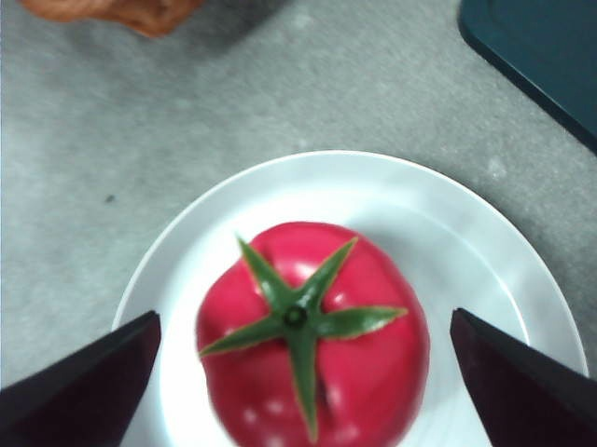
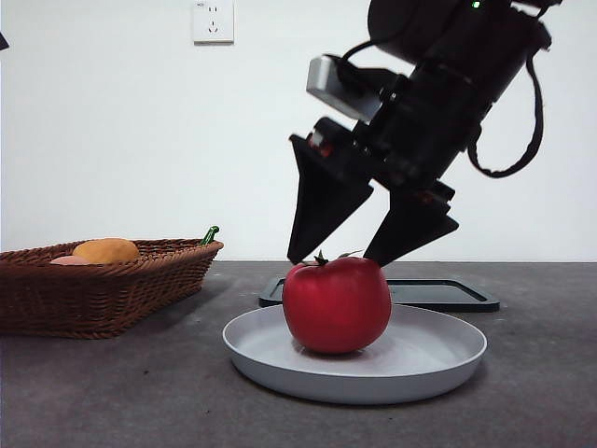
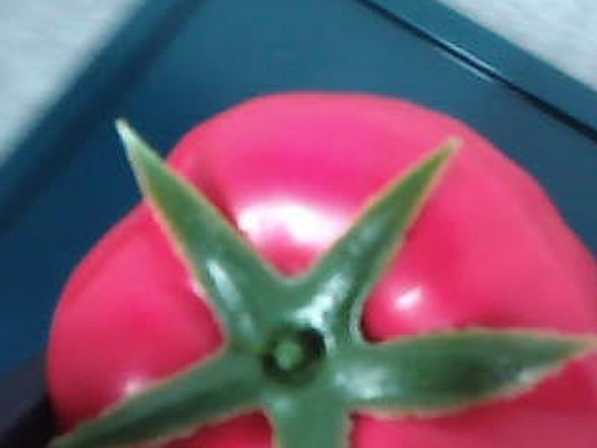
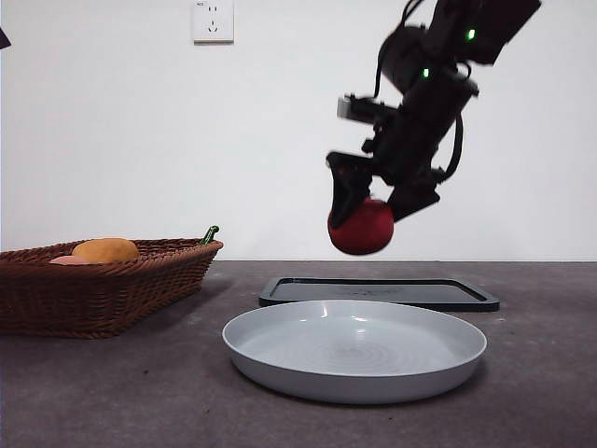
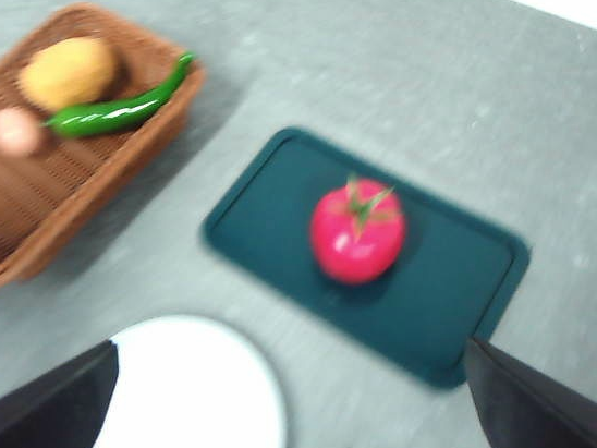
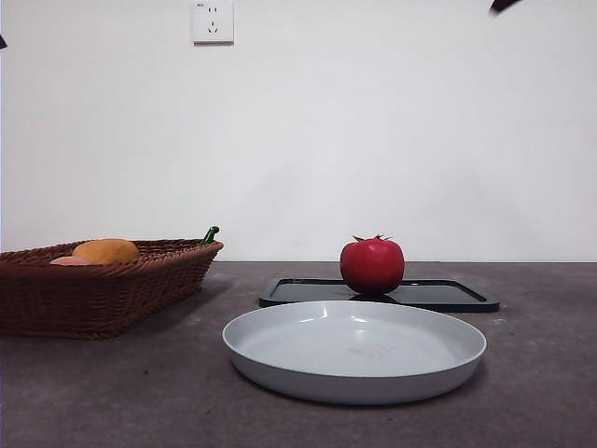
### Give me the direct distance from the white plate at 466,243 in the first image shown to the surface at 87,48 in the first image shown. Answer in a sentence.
The direct distance between the white plate at 466,243 in the first image shown and the surface at 87,48 in the first image shown works out to 9.2 inches.

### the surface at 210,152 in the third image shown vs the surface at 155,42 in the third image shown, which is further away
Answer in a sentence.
Of the pair the surface at 210,152 in the third image shown and the surface at 155,42 in the third image shown, the one farther out is the surface at 155,42 in the third image shown.

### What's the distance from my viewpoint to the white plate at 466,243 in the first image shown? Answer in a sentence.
From the lens, the white plate at 466,243 in the first image shown is about 6.9 inches away.

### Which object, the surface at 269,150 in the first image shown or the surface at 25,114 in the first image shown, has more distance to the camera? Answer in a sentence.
From the camera's viewpoint, the farther of the surface at 269,150 in the first image shown and the surface at 25,114 in the first image shown is the surface at 25,114 in the first image shown.

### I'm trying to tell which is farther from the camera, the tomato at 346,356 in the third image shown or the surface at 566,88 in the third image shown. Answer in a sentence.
When the tomato at 346,356 in the third image shown and the surface at 566,88 in the third image shown are compared by camera distance, the farther is the surface at 566,88 in the third image shown.

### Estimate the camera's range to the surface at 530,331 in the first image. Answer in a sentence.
In camera coordinates, the surface at 530,331 in the first image has a depth of 6.4 inches.

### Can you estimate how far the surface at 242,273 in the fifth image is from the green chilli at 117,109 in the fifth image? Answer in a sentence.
The Euclidean distance from the green chilli at 117,109 in the fifth image to the surface at 242,273 in the fifth image measures 8.1 inches.

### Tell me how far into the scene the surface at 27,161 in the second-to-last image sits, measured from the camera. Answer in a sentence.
The surface at 27,161 in the second-to-last image is at a depth of 19.9 inches.

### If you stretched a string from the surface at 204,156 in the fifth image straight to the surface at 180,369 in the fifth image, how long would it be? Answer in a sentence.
The estimated distance from the surface at 180,369 in the fifth image to the surface at 204,156 in the fifth image is 8.5 inches.

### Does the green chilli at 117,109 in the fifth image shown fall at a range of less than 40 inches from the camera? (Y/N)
Y

